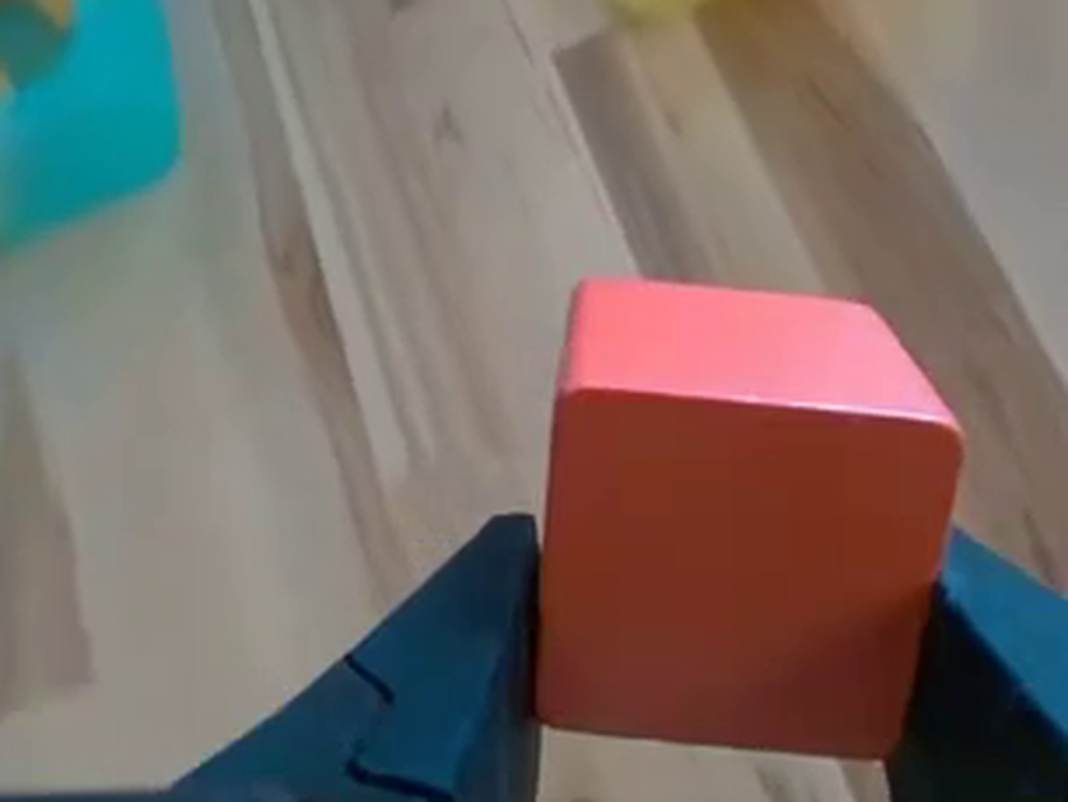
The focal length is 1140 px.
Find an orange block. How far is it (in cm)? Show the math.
Pixel: (754, 446)
Opposite edges: (549, 500), (943, 539)
Apparent span = √((943 − 549)² + (539 − 500)²) = 396 px
Actual span ≈ 3.0 cm
Depth = focal length × actual span / apparent span = 1140 × 3.0 / 396 = 8.6 cm
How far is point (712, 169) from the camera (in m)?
0.326
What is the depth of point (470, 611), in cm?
8.2
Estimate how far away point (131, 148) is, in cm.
34.9
